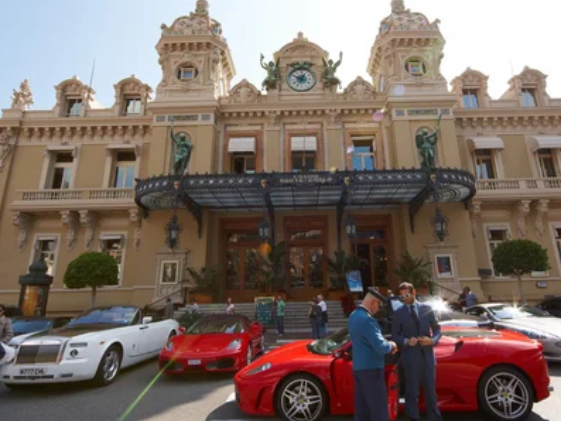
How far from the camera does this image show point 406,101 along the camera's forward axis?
19.1 metres

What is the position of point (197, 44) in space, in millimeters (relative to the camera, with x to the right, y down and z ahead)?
(-4965, -10040, 21476)

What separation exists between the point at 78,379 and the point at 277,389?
4064 millimetres

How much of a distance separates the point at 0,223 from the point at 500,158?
91.1ft

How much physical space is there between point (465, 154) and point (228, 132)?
13.6 m

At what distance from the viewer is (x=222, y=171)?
1982cm

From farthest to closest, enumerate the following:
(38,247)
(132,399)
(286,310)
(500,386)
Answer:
(38,247)
(286,310)
(132,399)
(500,386)

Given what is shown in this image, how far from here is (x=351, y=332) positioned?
347 centimetres

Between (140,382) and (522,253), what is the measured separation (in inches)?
566

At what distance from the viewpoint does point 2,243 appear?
64.7ft

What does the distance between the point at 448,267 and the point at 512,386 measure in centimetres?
1303

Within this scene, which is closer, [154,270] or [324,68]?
[154,270]

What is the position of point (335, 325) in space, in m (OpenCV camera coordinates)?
(2.24, 4.58, 14.06)

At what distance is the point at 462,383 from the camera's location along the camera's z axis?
453cm

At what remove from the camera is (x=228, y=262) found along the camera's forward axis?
749 inches

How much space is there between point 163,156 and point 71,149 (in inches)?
242

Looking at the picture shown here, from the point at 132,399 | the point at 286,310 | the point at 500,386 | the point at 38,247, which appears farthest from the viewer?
the point at 38,247

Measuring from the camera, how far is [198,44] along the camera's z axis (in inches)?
846

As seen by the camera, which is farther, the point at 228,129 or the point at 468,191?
the point at 228,129

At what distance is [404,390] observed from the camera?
4.22m

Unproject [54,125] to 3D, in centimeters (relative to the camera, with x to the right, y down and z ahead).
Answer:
(-1310, -502, 2138)

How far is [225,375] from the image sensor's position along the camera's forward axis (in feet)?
26.0

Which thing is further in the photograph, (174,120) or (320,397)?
(174,120)
